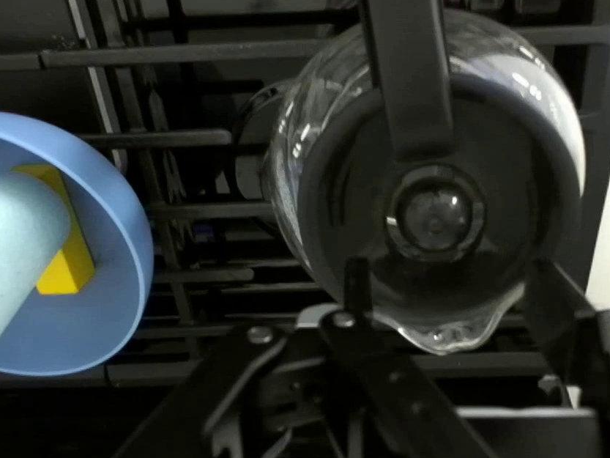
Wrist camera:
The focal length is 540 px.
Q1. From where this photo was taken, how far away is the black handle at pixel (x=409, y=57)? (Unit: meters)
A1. Somewhere near 0.179 m.

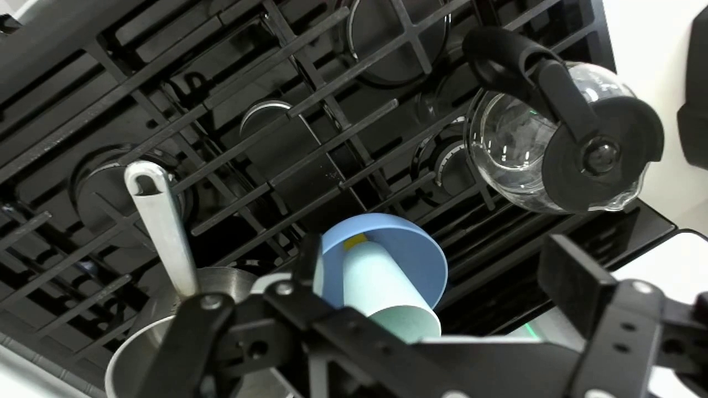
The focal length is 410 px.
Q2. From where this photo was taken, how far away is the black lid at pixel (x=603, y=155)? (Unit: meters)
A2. Somewhere near 0.346 m.

